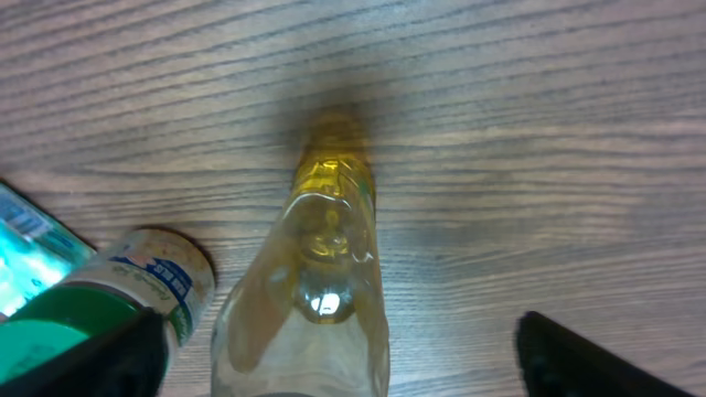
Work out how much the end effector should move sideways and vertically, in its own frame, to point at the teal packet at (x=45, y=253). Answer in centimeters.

16.6 centimeters to the left, 3.7 centimeters down

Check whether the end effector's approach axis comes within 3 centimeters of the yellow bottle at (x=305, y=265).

yes

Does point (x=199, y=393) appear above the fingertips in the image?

no

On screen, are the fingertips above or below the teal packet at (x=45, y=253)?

below

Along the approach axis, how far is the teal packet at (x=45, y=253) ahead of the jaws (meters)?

0.090 meters

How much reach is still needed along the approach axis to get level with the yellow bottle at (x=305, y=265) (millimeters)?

9 millimeters

